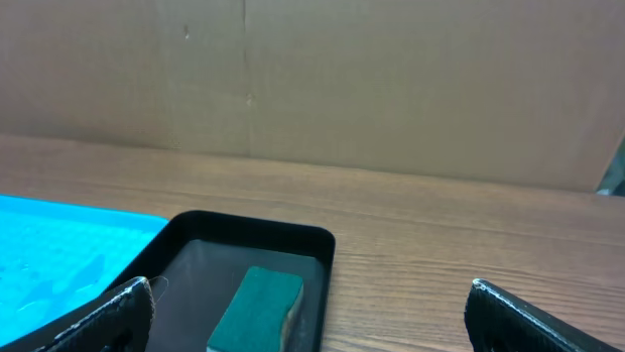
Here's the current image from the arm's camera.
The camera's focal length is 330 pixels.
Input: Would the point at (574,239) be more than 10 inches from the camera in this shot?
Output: Yes.
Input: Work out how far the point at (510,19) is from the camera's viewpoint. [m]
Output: 0.501 metres.
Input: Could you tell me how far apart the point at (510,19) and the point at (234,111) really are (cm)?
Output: 47.8 centimetres.
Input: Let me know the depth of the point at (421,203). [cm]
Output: 52.5 centimetres.
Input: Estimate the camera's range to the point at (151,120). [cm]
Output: 63.7 centimetres.
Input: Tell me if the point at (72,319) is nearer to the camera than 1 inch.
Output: No.
